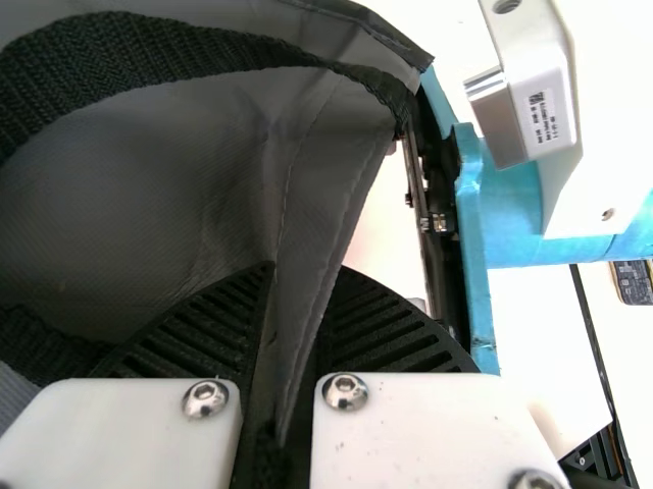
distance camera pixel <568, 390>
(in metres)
That's 0.453 m.

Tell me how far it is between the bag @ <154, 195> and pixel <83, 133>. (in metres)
Roughly 0.037 m.

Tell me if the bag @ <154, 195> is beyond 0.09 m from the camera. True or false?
True.

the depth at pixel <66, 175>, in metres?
It's about 0.159 m away.

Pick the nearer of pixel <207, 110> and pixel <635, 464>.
Looks like pixel <207, 110>.

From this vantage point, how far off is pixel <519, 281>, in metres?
0.435 m from the camera.

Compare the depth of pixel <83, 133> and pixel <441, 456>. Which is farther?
Pixel <83, 133> is the farther one.

